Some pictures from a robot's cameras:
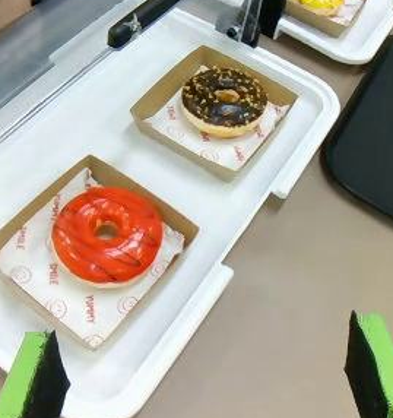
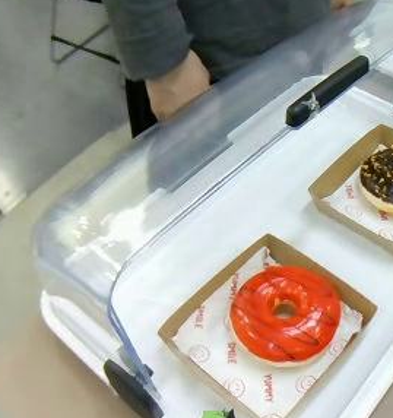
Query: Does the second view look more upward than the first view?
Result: yes
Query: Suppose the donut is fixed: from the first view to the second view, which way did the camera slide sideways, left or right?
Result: left
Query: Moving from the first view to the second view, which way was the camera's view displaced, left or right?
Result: left
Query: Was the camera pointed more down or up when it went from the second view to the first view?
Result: down
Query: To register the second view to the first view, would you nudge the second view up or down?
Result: up
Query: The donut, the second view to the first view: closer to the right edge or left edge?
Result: left edge
